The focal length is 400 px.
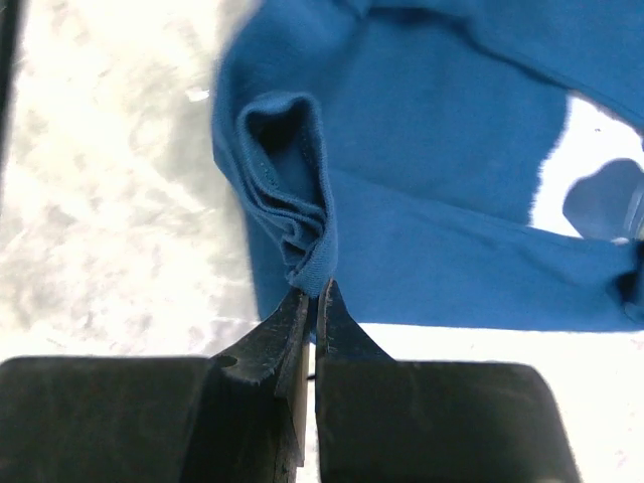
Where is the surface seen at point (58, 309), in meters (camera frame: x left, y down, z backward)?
(0.139, 0.036, -0.201)

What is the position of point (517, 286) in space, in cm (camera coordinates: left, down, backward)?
(-11.9, 3.0, -24.9)

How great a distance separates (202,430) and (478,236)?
223mm

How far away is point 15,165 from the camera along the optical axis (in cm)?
17.8

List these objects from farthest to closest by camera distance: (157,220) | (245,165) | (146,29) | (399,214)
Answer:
(399,214) → (157,220) → (146,29) → (245,165)

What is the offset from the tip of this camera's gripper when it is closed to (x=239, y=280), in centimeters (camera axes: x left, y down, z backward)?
(4.4, 0.4, -6.9)

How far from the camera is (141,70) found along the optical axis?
17.8 centimetres

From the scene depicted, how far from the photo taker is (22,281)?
0.633ft

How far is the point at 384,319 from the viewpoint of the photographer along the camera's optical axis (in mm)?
245

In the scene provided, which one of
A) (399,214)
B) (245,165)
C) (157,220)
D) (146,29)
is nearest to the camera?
(245,165)

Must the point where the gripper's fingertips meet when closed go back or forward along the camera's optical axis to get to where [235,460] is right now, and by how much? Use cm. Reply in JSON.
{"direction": "back", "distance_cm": 10.4}

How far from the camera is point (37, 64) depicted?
6.63 inches

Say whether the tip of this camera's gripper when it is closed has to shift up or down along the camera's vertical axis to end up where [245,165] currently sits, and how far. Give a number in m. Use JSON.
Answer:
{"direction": "up", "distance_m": 0.047}

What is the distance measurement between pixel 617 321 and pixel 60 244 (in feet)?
1.125

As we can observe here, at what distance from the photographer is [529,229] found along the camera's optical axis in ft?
0.785

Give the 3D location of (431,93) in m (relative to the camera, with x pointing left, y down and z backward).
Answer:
(-0.053, -0.077, -0.208)

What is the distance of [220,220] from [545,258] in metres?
0.196

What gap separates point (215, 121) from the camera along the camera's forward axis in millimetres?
163

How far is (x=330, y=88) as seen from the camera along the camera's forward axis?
0.198 meters

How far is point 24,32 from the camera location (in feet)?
0.539

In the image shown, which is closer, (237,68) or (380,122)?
(237,68)

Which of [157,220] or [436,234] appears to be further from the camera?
[436,234]

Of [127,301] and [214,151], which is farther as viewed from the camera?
[127,301]

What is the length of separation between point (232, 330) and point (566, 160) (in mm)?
223

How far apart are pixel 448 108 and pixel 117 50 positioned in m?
0.163

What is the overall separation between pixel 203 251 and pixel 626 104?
0.847 ft

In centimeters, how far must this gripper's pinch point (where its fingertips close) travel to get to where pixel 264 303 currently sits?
8.1
